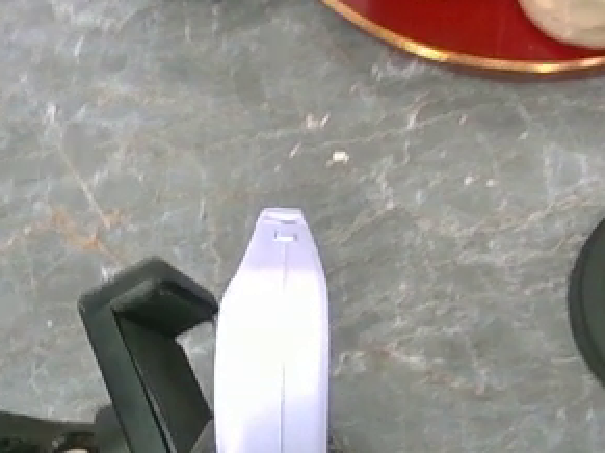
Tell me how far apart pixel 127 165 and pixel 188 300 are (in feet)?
0.810

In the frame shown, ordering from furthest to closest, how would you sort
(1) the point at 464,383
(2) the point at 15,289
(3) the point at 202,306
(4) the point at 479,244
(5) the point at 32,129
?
(5) the point at 32,129 → (2) the point at 15,289 → (4) the point at 479,244 → (1) the point at 464,383 → (3) the point at 202,306

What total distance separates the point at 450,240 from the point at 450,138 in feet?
0.174

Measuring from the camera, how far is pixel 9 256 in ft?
1.377

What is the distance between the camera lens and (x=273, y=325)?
9.5cm

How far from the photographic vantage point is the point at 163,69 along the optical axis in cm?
44.8

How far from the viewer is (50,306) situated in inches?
15.96

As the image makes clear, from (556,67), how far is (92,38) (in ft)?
0.809

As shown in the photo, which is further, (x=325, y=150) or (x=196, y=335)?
(x=325, y=150)

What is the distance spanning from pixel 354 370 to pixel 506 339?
70mm

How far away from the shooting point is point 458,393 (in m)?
0.360

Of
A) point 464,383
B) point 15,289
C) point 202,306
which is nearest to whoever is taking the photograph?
point 202,306

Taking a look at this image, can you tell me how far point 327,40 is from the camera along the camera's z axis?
439 mm

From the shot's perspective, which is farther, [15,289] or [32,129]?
[32,129]

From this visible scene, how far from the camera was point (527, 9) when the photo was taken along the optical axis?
416mm

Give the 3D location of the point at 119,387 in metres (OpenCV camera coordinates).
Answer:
(-0.042, 0.037, 0.183)

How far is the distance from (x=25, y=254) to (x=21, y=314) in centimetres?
3.2

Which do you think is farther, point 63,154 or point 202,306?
point 63,154

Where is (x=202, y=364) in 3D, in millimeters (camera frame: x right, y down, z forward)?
(-47, 65, 379)

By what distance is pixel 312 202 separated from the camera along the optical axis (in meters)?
0.405

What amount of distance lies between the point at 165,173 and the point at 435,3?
16.3 centimetres

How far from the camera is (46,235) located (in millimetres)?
421

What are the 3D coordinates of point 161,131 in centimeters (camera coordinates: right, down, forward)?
(-7.4, -4.8, 43.4)
